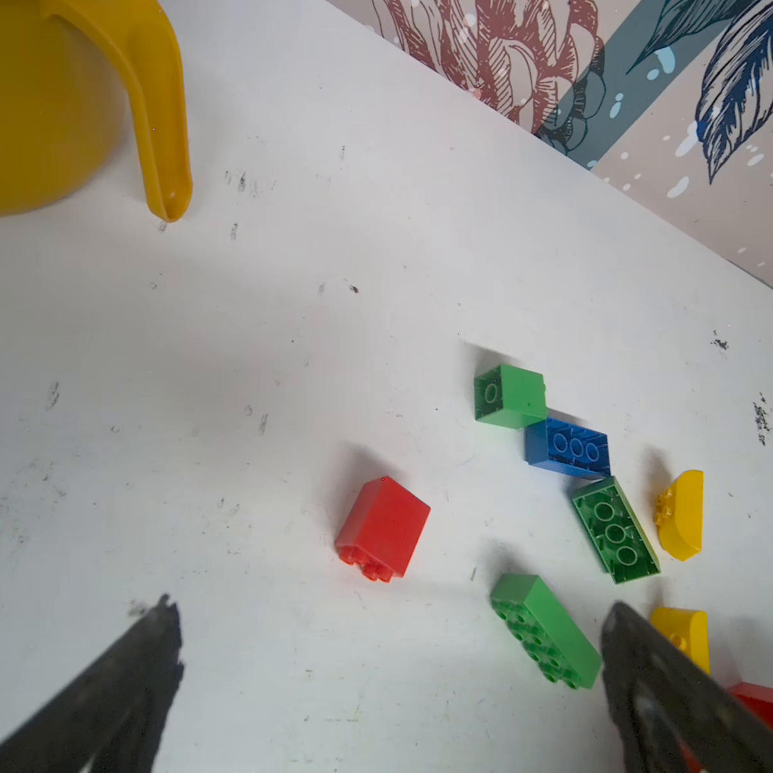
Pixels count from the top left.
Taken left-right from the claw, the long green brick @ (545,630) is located 9.1 cm right.
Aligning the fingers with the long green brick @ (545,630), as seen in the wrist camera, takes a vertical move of 14.7 cm down.
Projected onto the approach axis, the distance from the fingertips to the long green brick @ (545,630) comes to 10.0 cm.
